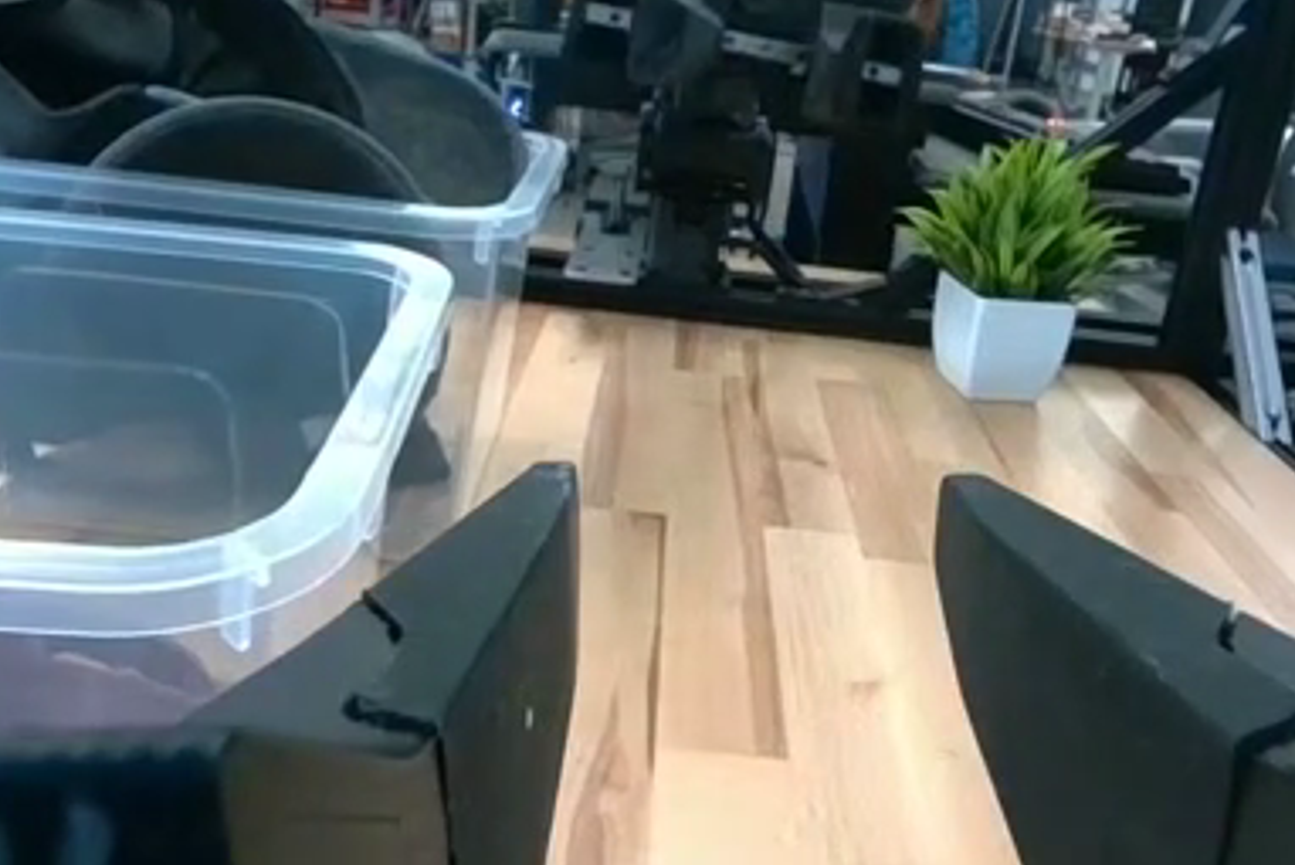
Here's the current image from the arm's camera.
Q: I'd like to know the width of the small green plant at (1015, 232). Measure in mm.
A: 92 mm.
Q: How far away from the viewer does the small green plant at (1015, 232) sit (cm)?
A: 65.0 cm.
